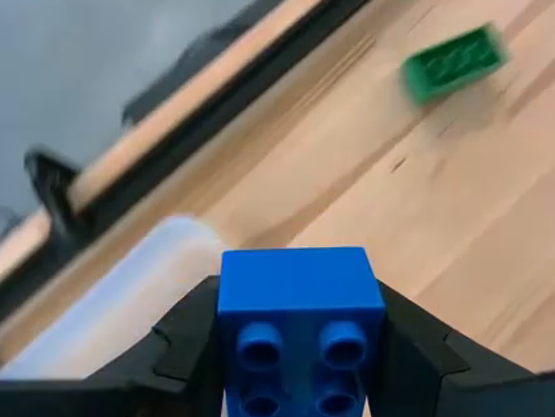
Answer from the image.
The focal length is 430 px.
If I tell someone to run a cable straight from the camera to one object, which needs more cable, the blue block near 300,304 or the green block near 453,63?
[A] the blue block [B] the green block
B
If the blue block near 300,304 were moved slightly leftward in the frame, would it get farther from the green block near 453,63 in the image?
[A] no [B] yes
B
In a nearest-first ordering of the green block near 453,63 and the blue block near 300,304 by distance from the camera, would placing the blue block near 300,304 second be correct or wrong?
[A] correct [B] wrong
B
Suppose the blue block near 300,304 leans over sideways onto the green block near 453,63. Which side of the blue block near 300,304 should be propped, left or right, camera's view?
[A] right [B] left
A
